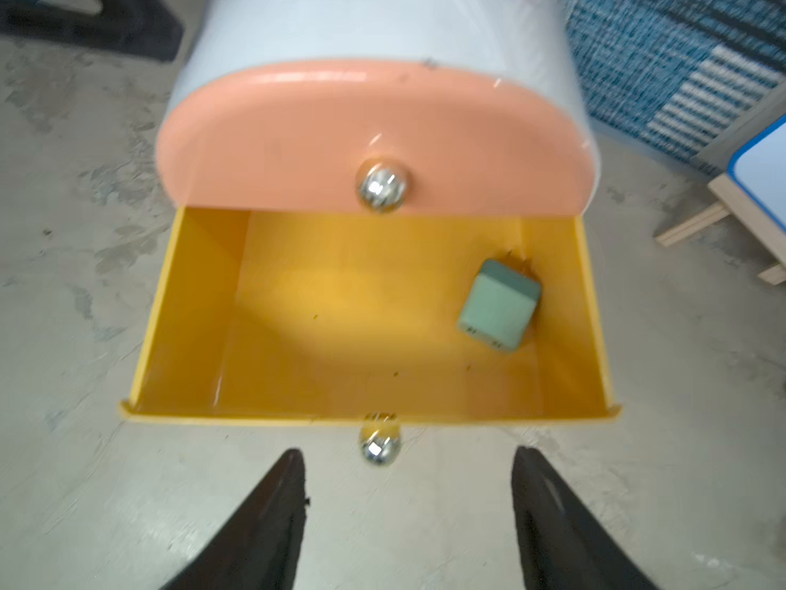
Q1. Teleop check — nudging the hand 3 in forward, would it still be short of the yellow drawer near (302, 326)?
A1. Yes.

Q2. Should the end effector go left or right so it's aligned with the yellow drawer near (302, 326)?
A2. left

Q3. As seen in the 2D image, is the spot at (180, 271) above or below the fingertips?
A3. Above.

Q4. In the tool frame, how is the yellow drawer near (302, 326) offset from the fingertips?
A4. Left 3.0 in, then down 2.2 in, then forward 5.4 in.

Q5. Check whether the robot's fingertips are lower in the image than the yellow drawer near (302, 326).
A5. Yes.

